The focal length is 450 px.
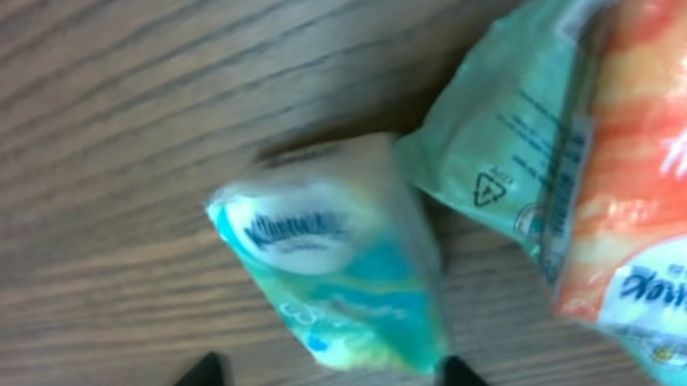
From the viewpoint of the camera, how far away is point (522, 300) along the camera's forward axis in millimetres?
163

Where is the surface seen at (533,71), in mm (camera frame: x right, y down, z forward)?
(47, -30, 113)

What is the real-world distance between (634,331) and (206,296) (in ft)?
0.471

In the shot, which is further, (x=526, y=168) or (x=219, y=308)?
(x=219, y=308)

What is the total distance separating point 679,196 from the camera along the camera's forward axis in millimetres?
94

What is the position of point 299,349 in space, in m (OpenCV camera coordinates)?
(-0.018, 0.064, 0.182)

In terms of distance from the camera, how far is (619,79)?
0.312 feet

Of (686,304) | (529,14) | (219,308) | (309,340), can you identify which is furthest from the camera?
(219,308)

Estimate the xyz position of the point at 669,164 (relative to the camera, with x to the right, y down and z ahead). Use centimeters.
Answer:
(6.8, -0.6, 9.3)

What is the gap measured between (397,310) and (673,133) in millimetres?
78

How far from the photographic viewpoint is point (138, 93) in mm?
151

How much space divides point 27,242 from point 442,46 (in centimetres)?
17.3

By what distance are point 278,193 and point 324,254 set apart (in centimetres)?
2.1

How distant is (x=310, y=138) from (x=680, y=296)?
108mm

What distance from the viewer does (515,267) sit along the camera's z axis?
6.23 inches

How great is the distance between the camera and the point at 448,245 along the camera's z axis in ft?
0.518

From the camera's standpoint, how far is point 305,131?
149 millimetres

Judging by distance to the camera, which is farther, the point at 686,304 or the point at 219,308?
the point at 219,308

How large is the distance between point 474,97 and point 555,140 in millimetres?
24

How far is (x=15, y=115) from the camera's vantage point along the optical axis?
0.158 meters

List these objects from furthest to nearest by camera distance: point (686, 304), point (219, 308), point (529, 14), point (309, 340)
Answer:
1. point (219, 308)
2. point (309, 340)
3. point (529, 14)
4. point (686, 304)

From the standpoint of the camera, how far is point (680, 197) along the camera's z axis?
0.094 meters
